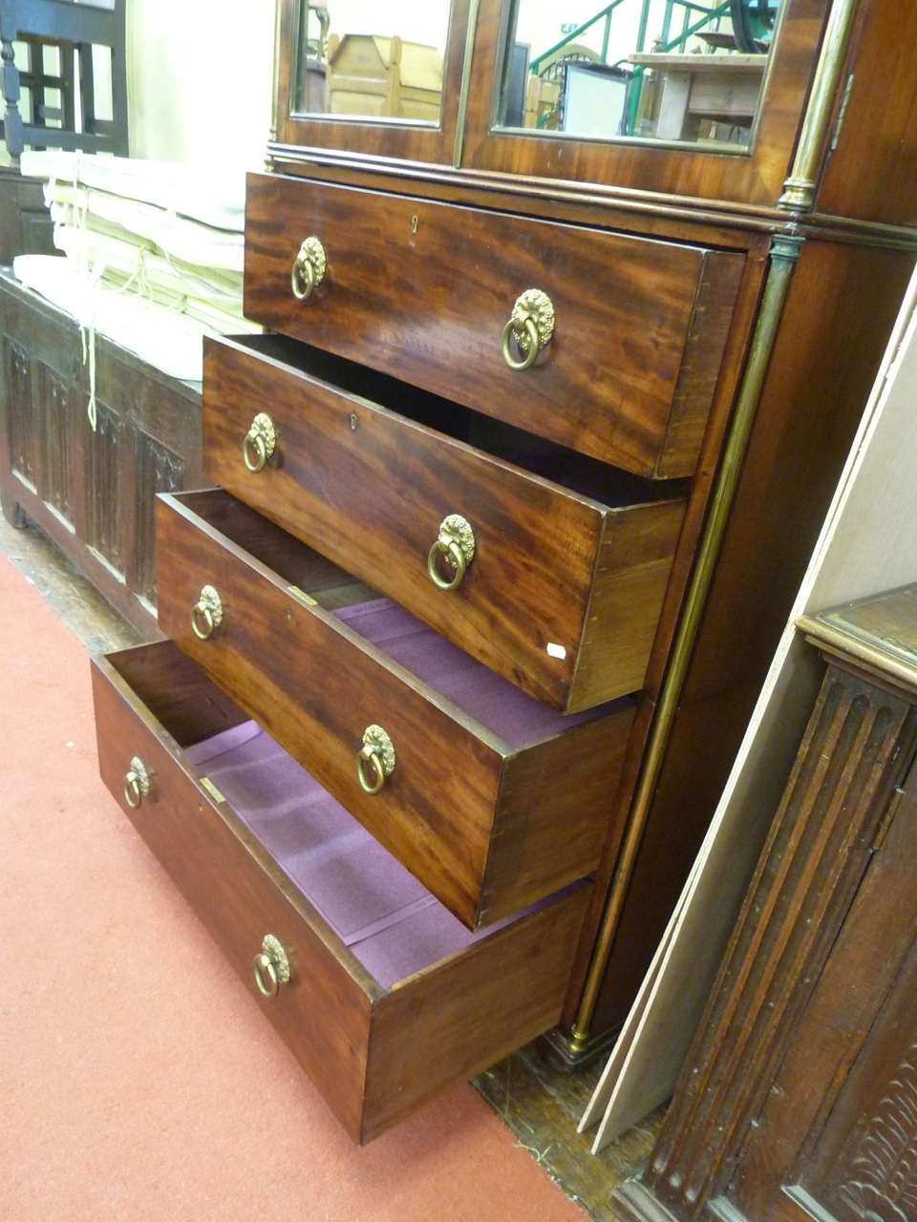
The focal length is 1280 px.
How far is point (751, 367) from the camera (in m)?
1.31
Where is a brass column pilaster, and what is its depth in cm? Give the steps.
Position in the image: (686, 621)
Endpoints: (576, 1055), (790, 242)
Span in the image = √((790 - 576)² + (1055 - 242)²) = 841 px
Real span ≈ 92.6 cm
Depth = focal length × real span / span in the image = 1280 × 92.6 / 841 = 140.9 cm
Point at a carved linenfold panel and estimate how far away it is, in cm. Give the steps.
Position in the image: (107, 488)
Endpoints: (101, 404), (117, 571)
Span in the image = √((117 - 101)² + (571 - 404)²) = 168 px
Real span ≈ 33.5 cm
Depth = focal length × real span / span in the image = 1280 × 33.5 / 168 = 255.2 cm
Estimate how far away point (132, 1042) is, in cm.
176.5
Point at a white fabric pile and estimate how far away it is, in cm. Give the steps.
Position in the image: (143, 253)
Endpoints: (23, 153), (251, 331)
Span in the image = √((251 - 23)² + (331 - 153)²) = 289 px
Real span ≈ 53.4 cm
Depth = focal length × real span / span in the image = 1280 × 53.4 / 289 = 236.5 cm
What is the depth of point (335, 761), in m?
1.63
